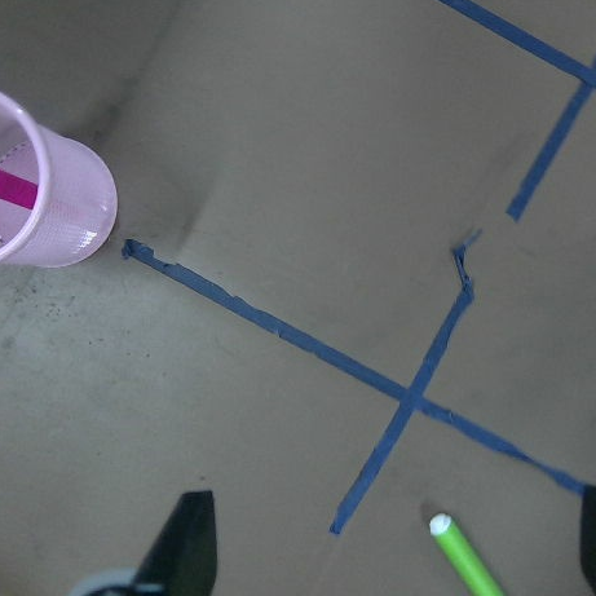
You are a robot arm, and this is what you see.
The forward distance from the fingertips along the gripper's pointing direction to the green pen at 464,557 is 20.8 cm.
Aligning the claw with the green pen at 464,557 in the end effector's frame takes 6.0 cm right and 13.4 cm down.
